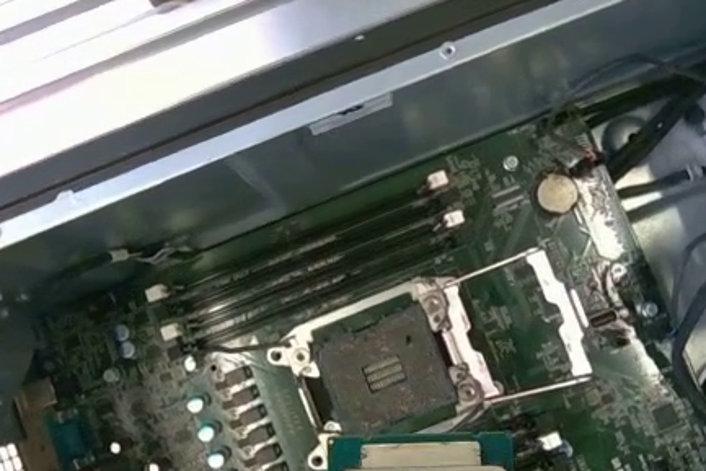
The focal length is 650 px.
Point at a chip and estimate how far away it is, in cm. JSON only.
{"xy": [383, 372], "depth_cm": 32.0}
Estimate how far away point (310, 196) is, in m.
0.314
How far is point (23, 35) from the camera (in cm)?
36.2
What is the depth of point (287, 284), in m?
0.325
